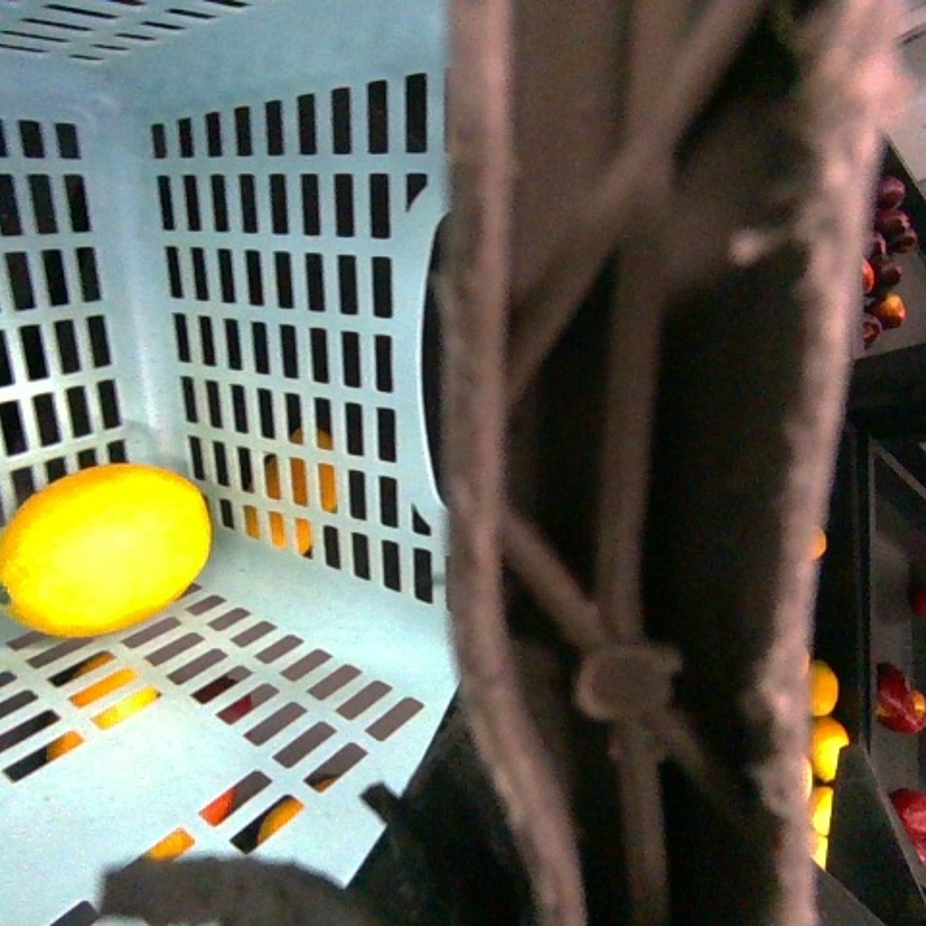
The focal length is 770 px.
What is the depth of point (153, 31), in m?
0.237
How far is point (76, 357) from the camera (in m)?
0.307
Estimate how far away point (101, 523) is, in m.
0.287
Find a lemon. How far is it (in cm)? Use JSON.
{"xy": [103, 550], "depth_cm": 28.5}
